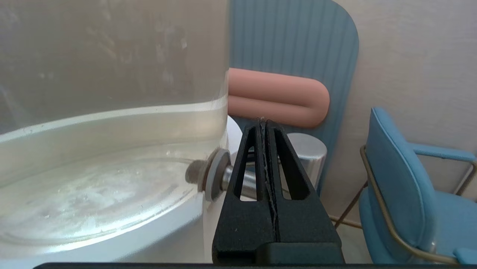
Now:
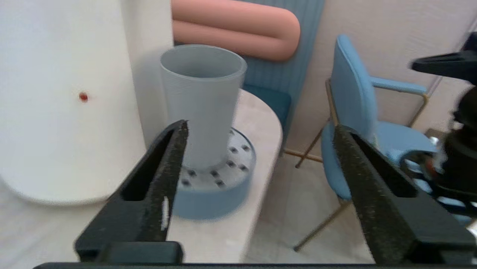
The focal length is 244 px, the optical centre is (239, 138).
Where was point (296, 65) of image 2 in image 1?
[326, 131]
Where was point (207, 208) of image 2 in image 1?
out of view
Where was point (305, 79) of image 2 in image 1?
[335, 143]
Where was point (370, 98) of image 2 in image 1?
[430, 194]
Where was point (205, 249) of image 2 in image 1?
out of view
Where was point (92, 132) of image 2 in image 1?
out of view
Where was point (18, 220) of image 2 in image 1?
out of view
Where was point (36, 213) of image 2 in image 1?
out of view
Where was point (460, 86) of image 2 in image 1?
out of view
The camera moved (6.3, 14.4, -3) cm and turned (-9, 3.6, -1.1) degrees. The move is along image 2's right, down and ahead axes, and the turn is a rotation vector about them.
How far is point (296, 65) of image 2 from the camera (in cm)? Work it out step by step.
Same point in image 1: (326, 131)
Lens distortion: small
Corrected for the turn = (326, 131) rotated by (9, -3.6, 1.1) degrees = (311, 94)
Shift in y = 94 - 65 = 29 px
Pixels from centre = 94 - 138 = -44 px
Depth = (focal length × move down - pixels from centre × move ahead) / shift = (244 × 14.4 - (-44) × (-3)) / 29 = (3513.6 - 132) / 29 = 3381.6 / 29 = 116.6 cm
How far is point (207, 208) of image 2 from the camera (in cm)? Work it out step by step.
Same point in image 1: out of view, so can't triangulate
Depth by eye ≈ 26.8 cm
